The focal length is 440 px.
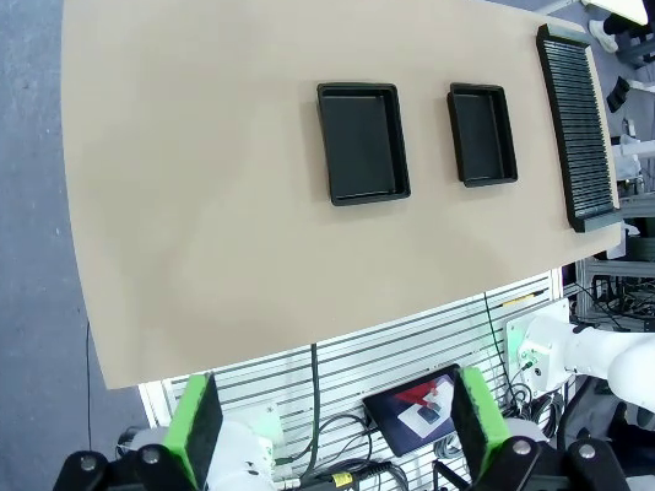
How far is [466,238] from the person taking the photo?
2.576 ft

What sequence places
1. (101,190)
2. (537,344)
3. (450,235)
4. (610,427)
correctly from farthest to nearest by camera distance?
(610,427) → (537,344) → (450,235) → (101,190)

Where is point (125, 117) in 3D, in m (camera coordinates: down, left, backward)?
(-0.178, 0.283, -0.556)

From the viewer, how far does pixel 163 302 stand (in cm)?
58.7

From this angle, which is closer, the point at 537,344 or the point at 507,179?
the point at 507,179

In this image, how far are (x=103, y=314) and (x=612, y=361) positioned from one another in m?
0.949

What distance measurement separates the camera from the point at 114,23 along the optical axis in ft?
1.770

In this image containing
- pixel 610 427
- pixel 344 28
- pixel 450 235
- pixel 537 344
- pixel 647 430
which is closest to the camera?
pixel 344 28

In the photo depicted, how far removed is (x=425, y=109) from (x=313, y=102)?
0.692ft

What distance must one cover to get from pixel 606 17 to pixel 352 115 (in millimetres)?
2921

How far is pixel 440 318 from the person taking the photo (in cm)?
92.5

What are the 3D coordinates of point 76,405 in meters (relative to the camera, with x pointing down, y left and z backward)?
(0.550, 0.866, -1.283)

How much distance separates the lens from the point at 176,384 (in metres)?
0.728

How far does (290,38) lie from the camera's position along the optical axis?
64.5cm

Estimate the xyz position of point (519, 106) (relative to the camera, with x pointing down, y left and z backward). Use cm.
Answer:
(-29.3, -40.2, -83.7)

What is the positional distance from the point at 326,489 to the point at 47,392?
105.9cm

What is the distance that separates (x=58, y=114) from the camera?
1.230m

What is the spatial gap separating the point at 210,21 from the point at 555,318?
1.047m

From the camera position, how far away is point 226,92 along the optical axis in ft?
2.008

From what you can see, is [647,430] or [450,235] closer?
[450,235]

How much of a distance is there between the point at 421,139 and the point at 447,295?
0.280 meters

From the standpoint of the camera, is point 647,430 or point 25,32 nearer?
point 25,32

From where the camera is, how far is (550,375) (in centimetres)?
96.6
